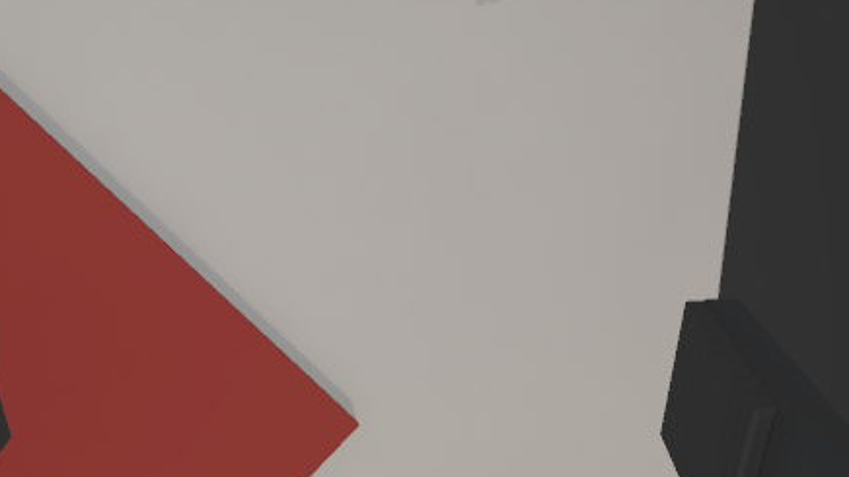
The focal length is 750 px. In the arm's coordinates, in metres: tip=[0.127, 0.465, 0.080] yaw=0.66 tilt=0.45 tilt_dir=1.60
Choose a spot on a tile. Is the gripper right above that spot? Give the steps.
Tile: at (90, 402)
Going straight down, the gripper lands at: (303, 322)
Error right in the image ≈ -0.034 m
Error up in the image ≈ -0.011 m
Image right, in the arm's axes = (cos(yaw), sin(yaw)) = (cos(0.66), sin(0.66)) = (0.790, 0.613)
Image up, in the arm's axes = (-sin(yaw), cos(yaw)) = (-0.613, 0.790)
Move = error right · image right + error up · image up = -0.034 · (0.790, 0.613) + (-0.011) · (-0.613, 0.790) = (-0.020, -0.030) m
New position = tip + move = (0.127, 0.465) + (-0.020, -0.030) = (0.107, 0.435) m
Distance to move = √((-0.020)² + (-0.030)²) = 0.036 m
Lined up (within 0.02 m)? 0.036 ≥ 0.02, so no
